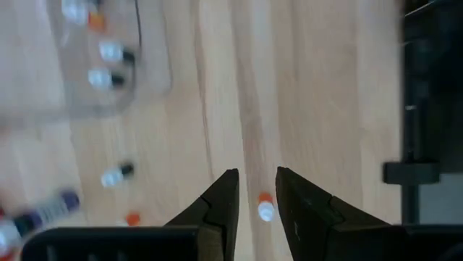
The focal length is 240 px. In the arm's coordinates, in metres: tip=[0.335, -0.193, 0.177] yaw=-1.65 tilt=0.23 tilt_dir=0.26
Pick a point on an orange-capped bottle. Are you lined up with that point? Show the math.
Orange-capped bottle: at (265, 210)
Going straight down, the gripper lands at: (254, 130)
Error right in the image ≈ 0.014 m
Error up in the image ≈ -0.091 m
Image right, in the arm's axes = (cos(yaw), sin(yaw)) = (cos(-1.65), sin(-1.65)) = (-0.079, -0.997)
Image up, in the arm's axes = (-sin(yaw), cos(yaw)) = (0.997, -0.079)
Move = error right × image right + error up × image up = 0.014 × (-0.079, -0.997) + (-0.091) × (0.997, -0.079) = (-0.092, -0.007) m
New position = tip + move = (0.335, -0.193) + (-0.092, -0.007) = (0.243, -0.200) m
Length of the move = √((-0.092)² + (-0.007)²) = 0.092 m
Lined up (within 0.02 m)? 0.092 ≥ 0.02, so no
